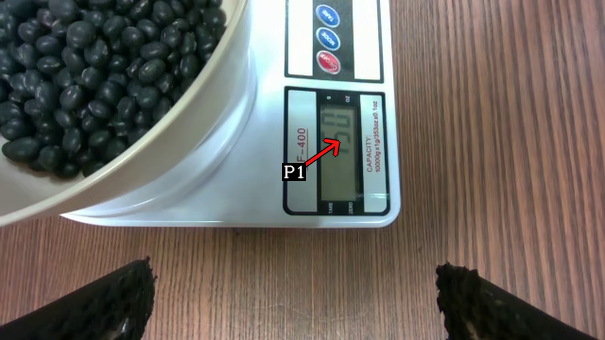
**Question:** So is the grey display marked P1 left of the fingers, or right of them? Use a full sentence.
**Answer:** To center on the grey display marked P1, the arm must translate right.

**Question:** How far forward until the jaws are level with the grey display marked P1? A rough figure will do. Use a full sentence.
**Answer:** For the fingertips to be even with the grey display marked P1, the arm must advance 3 inches.

